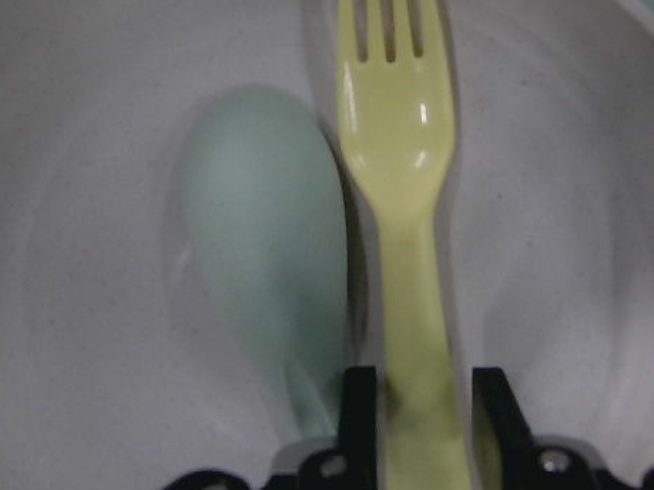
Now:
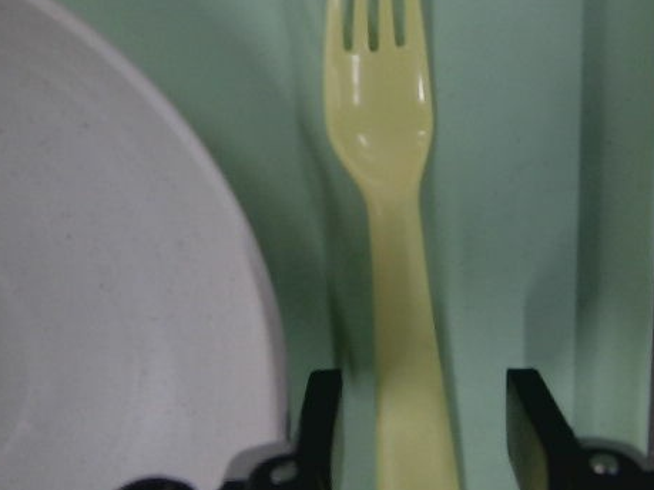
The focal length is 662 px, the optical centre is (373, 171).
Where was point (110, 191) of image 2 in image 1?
[541, 153]
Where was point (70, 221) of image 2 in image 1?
[498, 186]
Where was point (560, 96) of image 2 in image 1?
out of view
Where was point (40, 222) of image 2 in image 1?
[468, 188]
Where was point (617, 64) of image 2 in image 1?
out of view
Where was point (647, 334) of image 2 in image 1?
out of view
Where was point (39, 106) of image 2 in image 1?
[481, 68]
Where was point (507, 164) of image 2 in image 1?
out of view
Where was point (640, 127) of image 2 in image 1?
out of view
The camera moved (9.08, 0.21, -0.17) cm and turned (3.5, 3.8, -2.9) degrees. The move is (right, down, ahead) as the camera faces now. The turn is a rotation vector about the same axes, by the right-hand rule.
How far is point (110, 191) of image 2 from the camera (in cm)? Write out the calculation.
Match in image 1: (541, 153)
Lens distortion: small
Corrected for the turn = (541, 153) rotated by (-3.5, -3.8, 2.9) degrees = (495, 201)
Parallax in x = 495 − 110 = 385 px
Pixels from centre = 495 − 373 = 122 px
Depth = (focal length × move right − pixels from centre × move ahead) ÷ parallax = (662 × 9.08 − 122 × (-0.17)) ÷ 385 = (6010.96 − (-20.74)) ÷ 385 = 6031.7 ÷ 385 = 15.7 cm
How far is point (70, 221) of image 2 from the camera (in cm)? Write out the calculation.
Match in image 1: (498, 186)
Lens distortion: small
Corrected for the turn = (498, 186) rotated by (-3.5, -3.8, 2.9) degrees = (451, 231)
Parallax in x = 451 − 70 = 381 px
Pixels from centre = 451 − 373 = 78 px
Depth = (focal length × move right − pixels from centre × move ahead) ÷ parallax = (662 × 9.08 − 78 × (-0.17)) ÷ 381 = (6010.96 − (-13.26)) ÷ 381 = 6024.22 ÷ 381 = 15.8 cm
